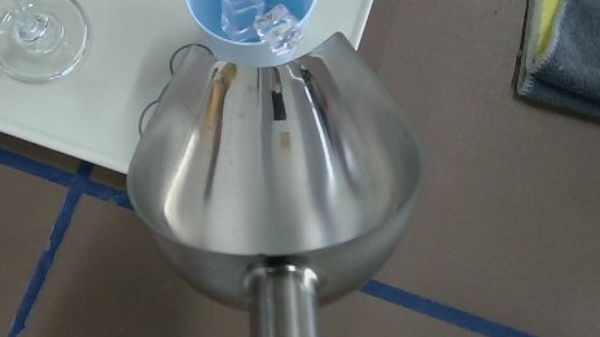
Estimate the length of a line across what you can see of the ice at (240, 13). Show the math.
Actual size ~ 2.7 cm
Edges: (222, 14), (264, 12)
Size in pixels = sqrt((264 - 222)**2 + (14 - 12)**2) = 42 px
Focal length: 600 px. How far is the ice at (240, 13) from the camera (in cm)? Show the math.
Distance = focal length * actual size / size in pixels = 600 * 2.7 / 42 = 38.6 cm
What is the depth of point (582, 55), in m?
0.388
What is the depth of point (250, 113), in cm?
20.6
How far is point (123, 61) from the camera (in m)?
0.419
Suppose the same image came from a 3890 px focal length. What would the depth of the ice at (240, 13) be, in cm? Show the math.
Distance = focal length * actual size / size in pixels = 3890 * 2.7 / 42 = 250.1 cm
